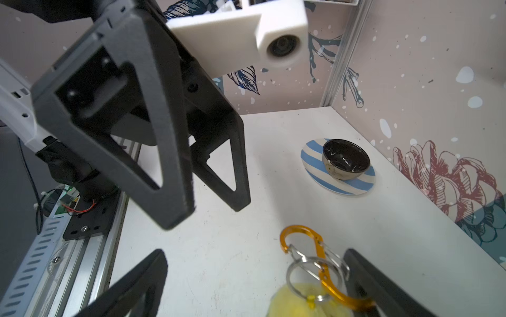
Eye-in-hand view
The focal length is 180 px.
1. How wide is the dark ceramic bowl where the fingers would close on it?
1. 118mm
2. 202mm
1. 118mm
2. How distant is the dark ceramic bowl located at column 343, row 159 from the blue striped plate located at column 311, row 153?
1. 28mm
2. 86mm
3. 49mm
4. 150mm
2. 86mm
